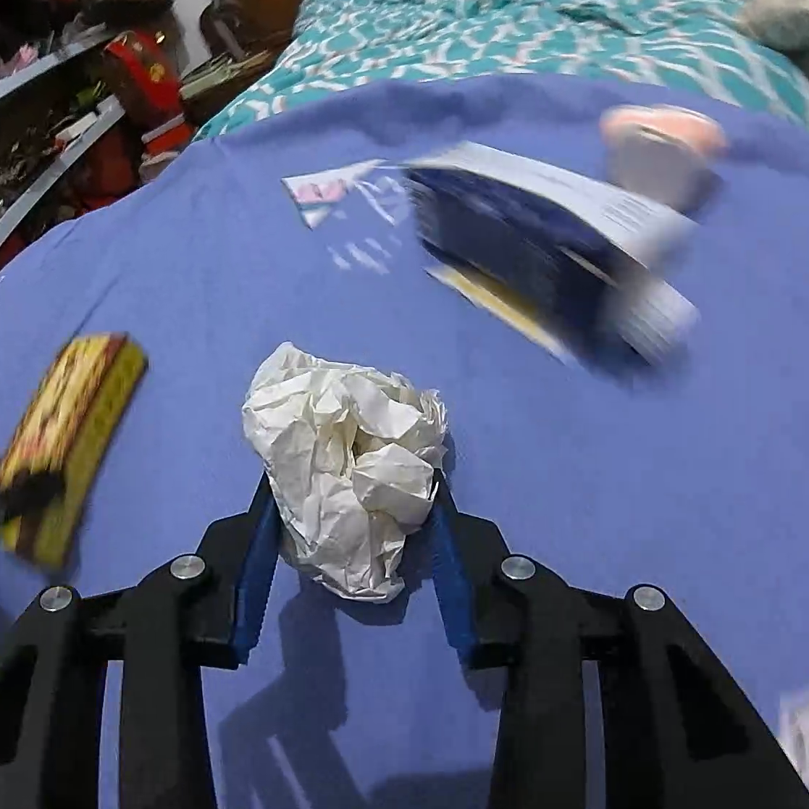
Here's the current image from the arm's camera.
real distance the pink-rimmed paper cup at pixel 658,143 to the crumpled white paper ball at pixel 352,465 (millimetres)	236
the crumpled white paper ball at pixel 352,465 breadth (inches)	1.7
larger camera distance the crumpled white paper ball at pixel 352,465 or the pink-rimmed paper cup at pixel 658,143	pink-rimmed paper cup
